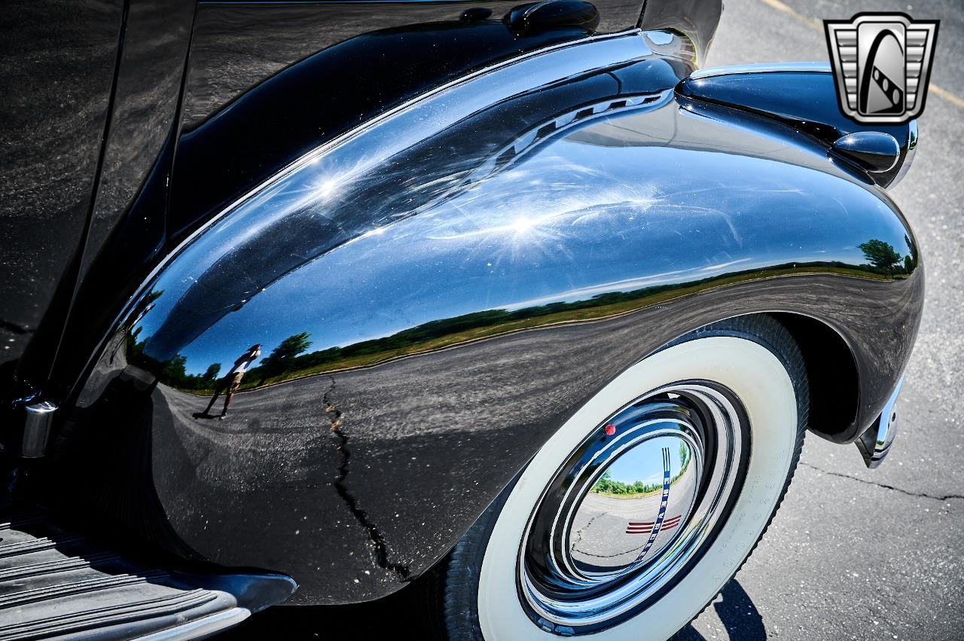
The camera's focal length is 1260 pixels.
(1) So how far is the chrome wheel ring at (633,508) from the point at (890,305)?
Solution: 45 cm.
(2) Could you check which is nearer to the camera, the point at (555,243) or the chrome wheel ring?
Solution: The point at (555,243).
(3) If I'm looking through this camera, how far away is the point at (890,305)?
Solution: 173 cm.
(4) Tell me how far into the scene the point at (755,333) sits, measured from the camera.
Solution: 165 cm.
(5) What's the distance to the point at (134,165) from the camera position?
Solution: 144 cm.
